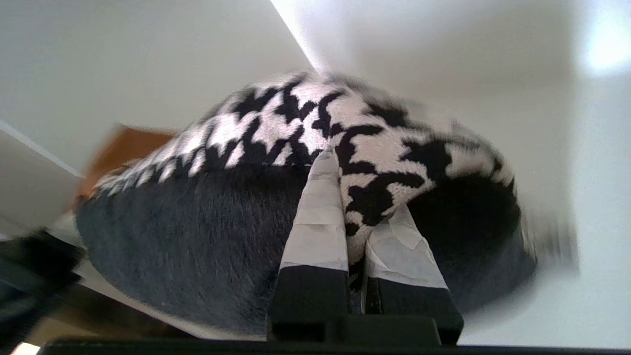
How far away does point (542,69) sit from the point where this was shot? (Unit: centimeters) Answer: I'd say 37.8 cm.
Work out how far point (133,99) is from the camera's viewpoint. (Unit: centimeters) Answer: 45.4 cm from the camera.
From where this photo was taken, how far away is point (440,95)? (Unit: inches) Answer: 15.6 in or so.
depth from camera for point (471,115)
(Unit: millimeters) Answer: Somewhere near 375 mm.
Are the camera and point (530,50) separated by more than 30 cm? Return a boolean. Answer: True
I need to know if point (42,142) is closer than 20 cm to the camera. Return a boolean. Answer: False
